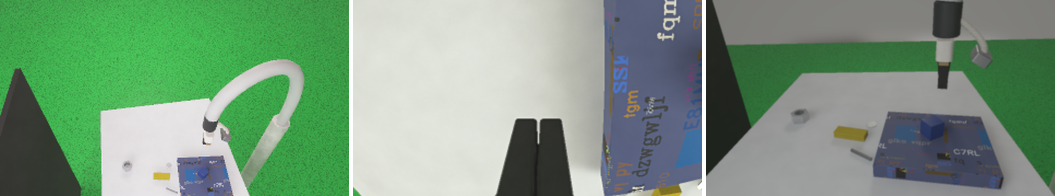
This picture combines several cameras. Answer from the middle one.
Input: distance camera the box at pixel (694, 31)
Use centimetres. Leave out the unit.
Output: 10.9
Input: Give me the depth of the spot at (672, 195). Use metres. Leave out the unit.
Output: 0.218
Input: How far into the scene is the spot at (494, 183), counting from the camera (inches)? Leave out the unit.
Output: 9.4
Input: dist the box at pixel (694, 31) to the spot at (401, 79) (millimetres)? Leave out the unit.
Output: 199
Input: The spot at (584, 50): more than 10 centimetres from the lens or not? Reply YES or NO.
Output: YES
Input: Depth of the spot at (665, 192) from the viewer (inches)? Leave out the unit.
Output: 8.6
